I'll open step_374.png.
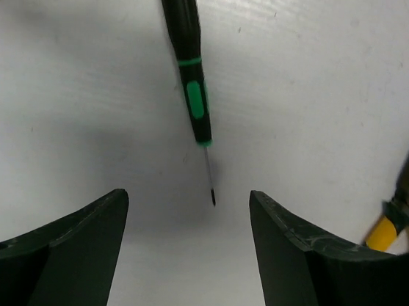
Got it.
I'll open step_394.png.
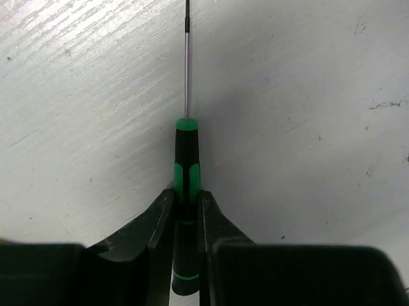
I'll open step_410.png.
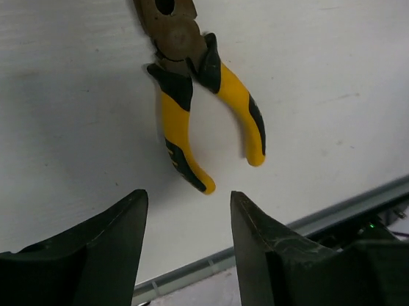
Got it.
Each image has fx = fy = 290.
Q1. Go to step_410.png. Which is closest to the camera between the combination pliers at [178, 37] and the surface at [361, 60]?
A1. the combination pliers at [178, 37]

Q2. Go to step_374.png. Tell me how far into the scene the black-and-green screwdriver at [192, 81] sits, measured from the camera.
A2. That's 15 cm.

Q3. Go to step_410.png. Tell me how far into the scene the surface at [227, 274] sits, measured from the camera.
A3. It's roughly 32 cm from the lens.

